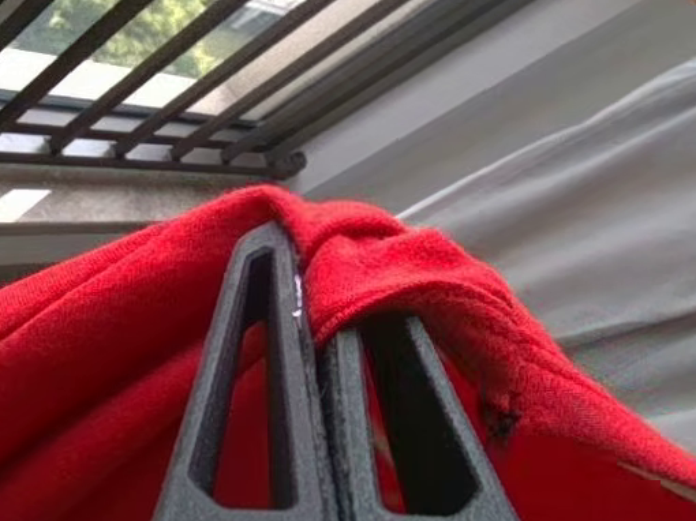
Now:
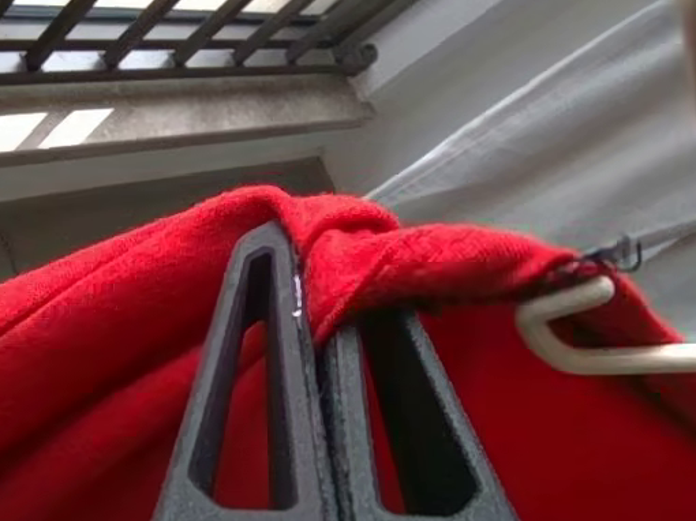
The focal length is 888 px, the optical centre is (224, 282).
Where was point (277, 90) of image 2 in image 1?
[209, 187]
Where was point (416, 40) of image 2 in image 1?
[343, 153]
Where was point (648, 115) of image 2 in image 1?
[533, 239]
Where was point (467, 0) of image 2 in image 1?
[389, 120]
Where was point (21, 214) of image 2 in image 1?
out of view
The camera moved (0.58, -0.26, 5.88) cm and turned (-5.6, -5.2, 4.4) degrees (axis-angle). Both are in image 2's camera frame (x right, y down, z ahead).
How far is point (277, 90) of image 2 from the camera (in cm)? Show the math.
In image 1: (209, 187)
Lens distortion: small
Corrected for the turn = (209, 187) rotated by (5.6, 5.2, -4.4) degrees = (279, 96)
Parallax in y = 96 - 90 = 6 px, too small to triangulate
Depth by eye ≈ 155.5 cm
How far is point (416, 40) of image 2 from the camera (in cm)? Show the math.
In image 1: (343, 153)
Lens distortion: small
Corrected for the turn = (343, 153) rotated by (5.6, 5.2, -4.4) degrees = (415, 48)
Parallax in y = 48 - 40 = 8 px, too small to triangulate
Depth by eye ≈ 153.1 cm
